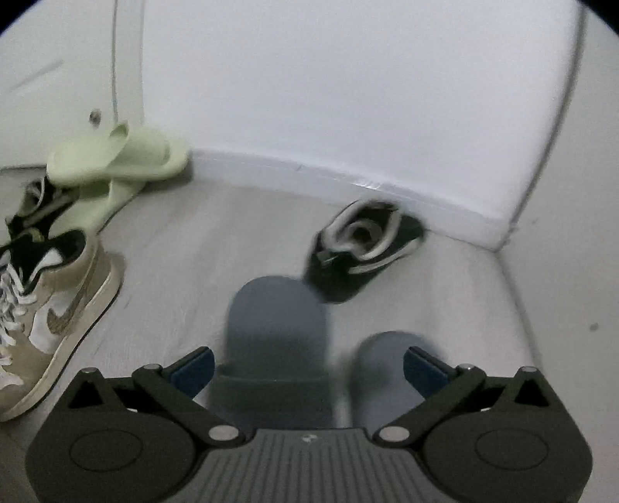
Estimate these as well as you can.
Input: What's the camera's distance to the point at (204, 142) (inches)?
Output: Approximately 18.4 in.
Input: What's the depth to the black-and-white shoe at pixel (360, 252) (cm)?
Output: Approximately 31.4 cm.
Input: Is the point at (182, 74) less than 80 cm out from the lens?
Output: Yes.
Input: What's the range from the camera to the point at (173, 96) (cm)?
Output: Approximately 40.3 cm.
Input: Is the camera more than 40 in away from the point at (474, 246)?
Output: No.
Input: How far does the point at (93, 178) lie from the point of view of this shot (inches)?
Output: Approximately 13.2 in.
